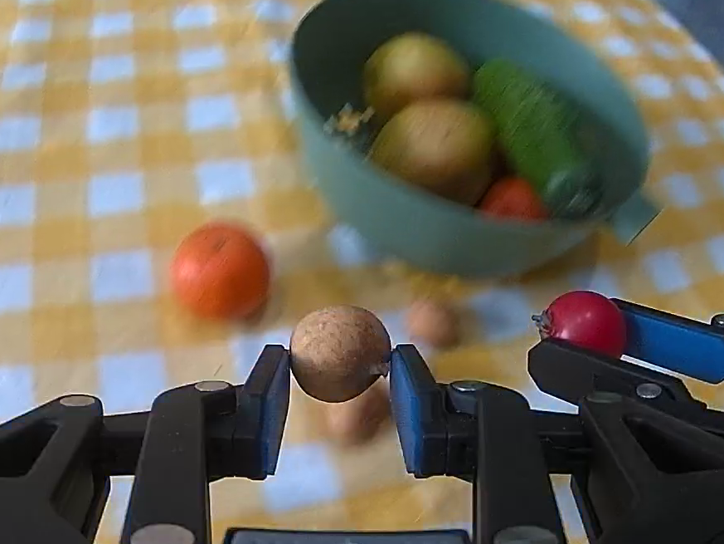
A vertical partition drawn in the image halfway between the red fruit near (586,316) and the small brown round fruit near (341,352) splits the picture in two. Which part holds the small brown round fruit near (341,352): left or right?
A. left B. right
A. left
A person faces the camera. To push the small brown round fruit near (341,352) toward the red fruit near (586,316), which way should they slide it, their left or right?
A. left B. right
A. left
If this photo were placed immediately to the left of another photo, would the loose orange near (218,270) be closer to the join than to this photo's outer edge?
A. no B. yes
A. no
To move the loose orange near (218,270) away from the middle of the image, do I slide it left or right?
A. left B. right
A. left
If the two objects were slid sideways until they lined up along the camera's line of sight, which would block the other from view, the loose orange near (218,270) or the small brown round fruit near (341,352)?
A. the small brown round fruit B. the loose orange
A. the small brown round fruit
